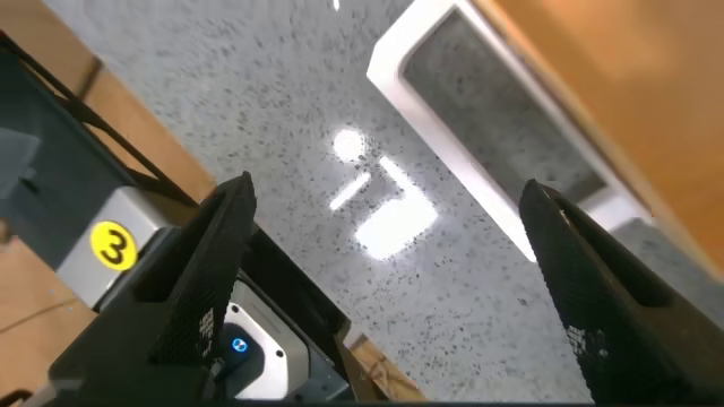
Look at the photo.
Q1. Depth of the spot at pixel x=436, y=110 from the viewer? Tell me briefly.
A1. In camera coordinates, the spot at pixel x=436, y=110 has a depth of 21.7 cm.

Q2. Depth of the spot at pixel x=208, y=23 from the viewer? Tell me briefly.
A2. In camera coordinates, the spot at pixel x=208, y=23 has a depth of 23.7 cm.

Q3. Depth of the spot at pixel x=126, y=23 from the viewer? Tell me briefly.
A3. In camera coordinates, the spot at pixel x=126, y=23 has a depth of 25.2 cm.

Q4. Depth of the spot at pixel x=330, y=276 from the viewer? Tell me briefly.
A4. In camera coordinates, the spot at pixel x=330, y=276 has a depth of 27.2 cm.

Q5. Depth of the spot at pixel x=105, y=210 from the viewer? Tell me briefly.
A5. In camera coordinates, the spot at pixel x=105, y=210 has a depth of 33.4 cm.

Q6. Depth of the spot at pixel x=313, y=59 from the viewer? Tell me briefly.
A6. In camera coordinates, the spot at pixel x=313, y=59 has a depth of 22.7 cm.

